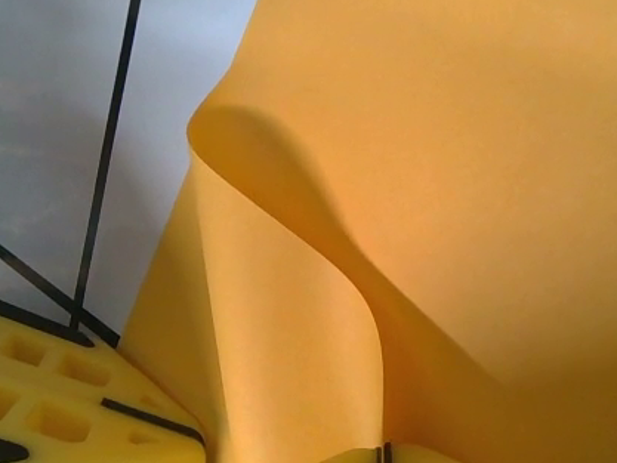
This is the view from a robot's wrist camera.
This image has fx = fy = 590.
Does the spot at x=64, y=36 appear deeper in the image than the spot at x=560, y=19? Yes.
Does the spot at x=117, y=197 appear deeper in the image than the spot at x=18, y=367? Yes.
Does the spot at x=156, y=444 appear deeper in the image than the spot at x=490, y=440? Yes.
